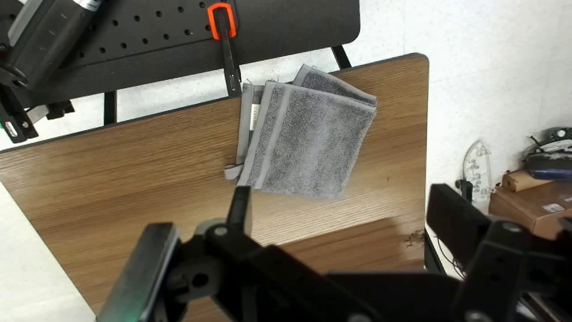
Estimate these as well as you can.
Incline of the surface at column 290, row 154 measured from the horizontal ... 7 deg
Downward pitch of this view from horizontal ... 61 deg
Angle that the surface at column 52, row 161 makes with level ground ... 0 deg
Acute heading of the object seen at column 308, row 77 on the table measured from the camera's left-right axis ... 15 deg
